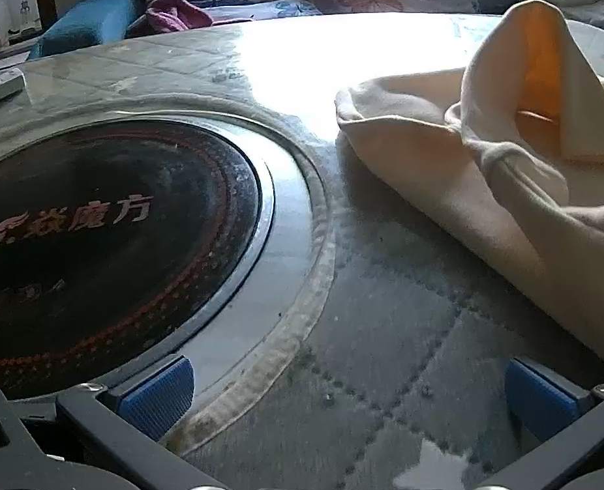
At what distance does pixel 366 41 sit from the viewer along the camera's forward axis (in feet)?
1.409

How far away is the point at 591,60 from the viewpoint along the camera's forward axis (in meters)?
0.411

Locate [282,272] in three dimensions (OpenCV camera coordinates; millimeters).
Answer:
(-8, 11, 198)

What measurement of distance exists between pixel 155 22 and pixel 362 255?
1.418 m

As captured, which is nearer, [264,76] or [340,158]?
[340,158]

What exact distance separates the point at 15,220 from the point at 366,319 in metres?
0.201

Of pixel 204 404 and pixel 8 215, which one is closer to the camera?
pixel 204 404

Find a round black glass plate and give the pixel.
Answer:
[86, 240]

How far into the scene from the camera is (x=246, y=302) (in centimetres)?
18.8

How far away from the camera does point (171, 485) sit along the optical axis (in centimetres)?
6.7

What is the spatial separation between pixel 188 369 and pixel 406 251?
0.358 feet

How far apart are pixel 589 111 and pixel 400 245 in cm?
14.4

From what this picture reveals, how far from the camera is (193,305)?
0.188 m

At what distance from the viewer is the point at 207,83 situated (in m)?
0.360

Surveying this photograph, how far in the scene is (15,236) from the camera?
0.754 ft

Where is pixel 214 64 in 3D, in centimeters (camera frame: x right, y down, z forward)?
(-7.8, -15.5, 39.5)

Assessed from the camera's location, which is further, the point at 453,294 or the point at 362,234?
the point at 362,234

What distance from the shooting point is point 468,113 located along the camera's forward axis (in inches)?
8.04
